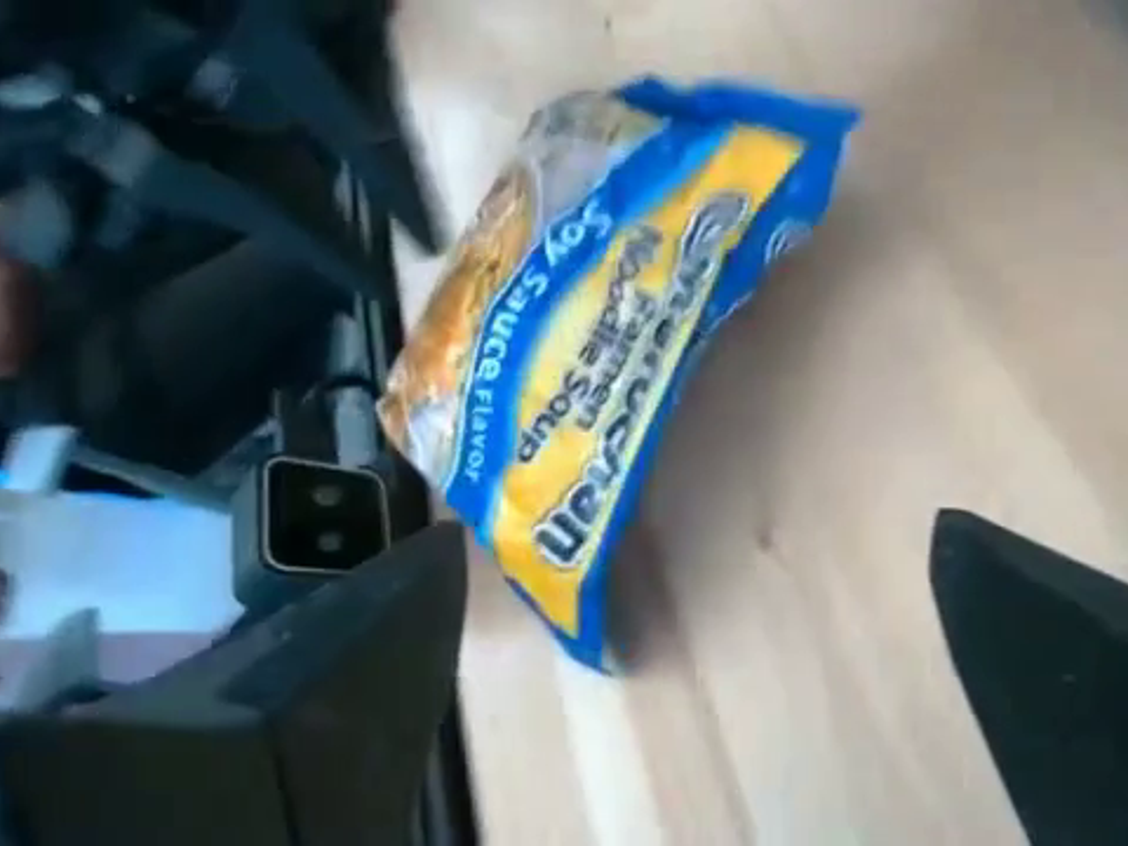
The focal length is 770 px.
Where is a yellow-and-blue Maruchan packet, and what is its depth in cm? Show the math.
Position in the image: (663, 186)
Opposite edges: (483, 545), (709, 85)
Span in the image = sqrt((709 - 483)^2 + (545 - 85)^2) = 513 px
True span ≈ 11.9 cm
Depth = focal length * true span / span in the image = 770 * 11.9 / 513 = 17.9 cm
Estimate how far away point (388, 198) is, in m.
0.214
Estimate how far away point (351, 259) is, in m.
0.232
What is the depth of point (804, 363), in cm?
17.6
